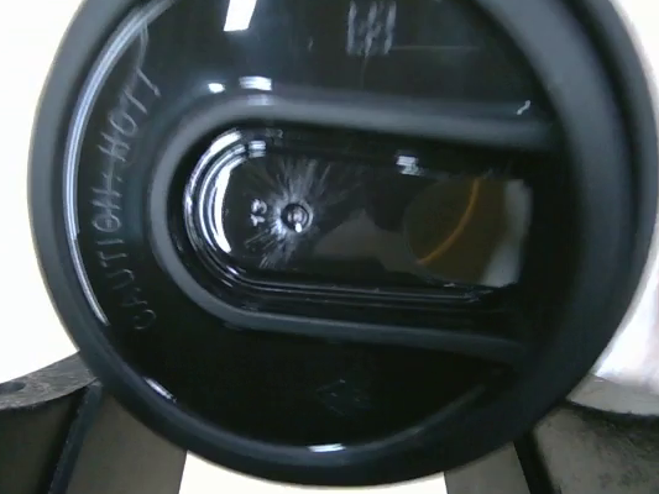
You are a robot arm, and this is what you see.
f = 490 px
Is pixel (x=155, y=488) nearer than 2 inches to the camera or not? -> No
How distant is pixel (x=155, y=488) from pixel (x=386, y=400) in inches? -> 2.4 inches
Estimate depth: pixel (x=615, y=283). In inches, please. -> 2.4 inches
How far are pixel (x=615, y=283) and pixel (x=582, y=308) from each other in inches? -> 0.2 inches
